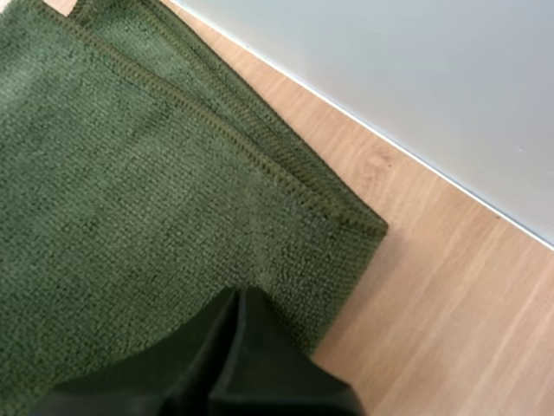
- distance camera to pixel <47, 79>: 0.143 m.
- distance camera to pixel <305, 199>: 0.118 m.
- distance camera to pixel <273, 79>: 0.154 m.
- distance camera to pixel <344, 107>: 0.143 m.
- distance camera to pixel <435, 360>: 0.113 m.
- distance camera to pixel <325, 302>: 0.111 m.
